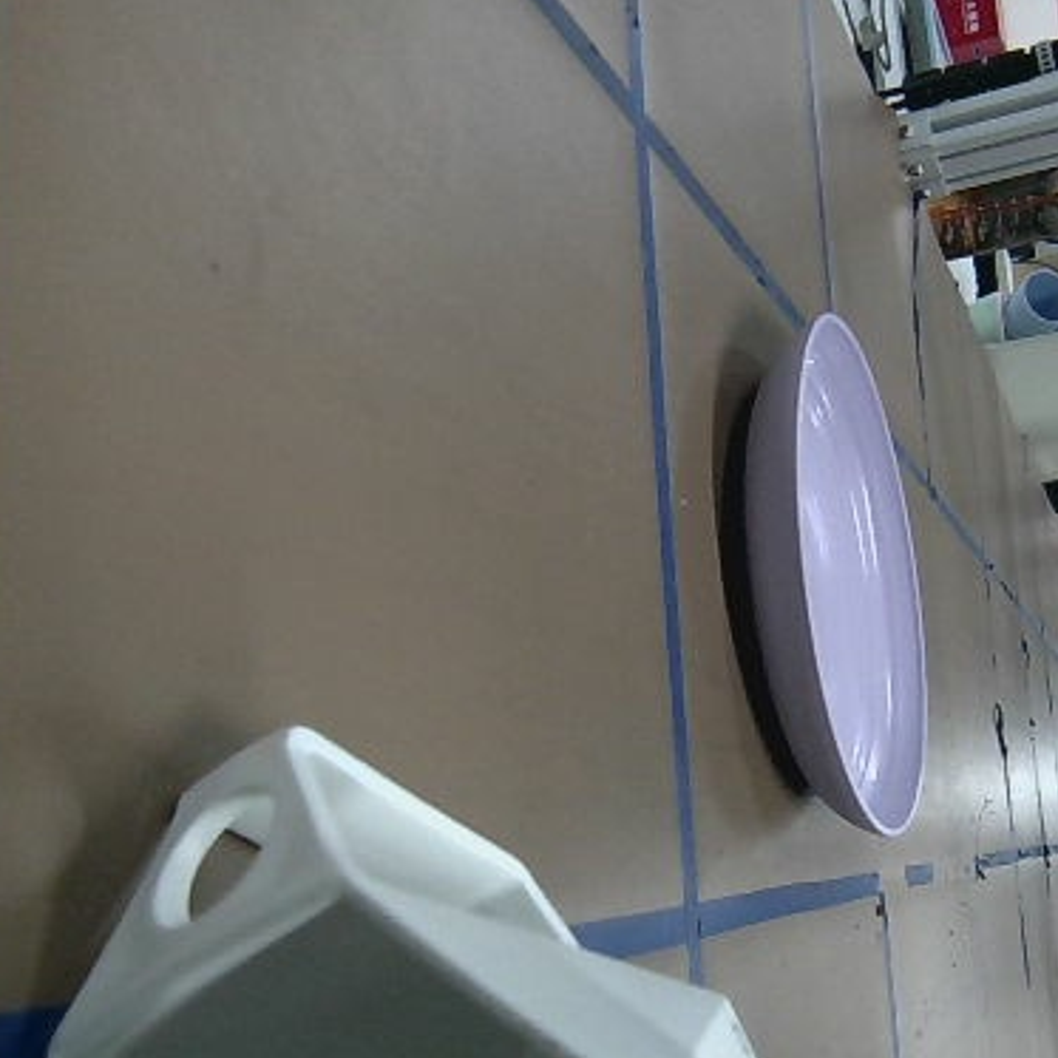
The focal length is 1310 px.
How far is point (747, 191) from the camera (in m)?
0.505
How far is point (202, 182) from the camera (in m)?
0.203
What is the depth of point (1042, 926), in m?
1.139
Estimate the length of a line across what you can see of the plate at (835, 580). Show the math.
Real span: about 17.1 cm
Edge pixels: (806, 329), (861, 825)
Apparent span = sqrt((861 - 806)^2 + (825 - 329)^2) = 499 px
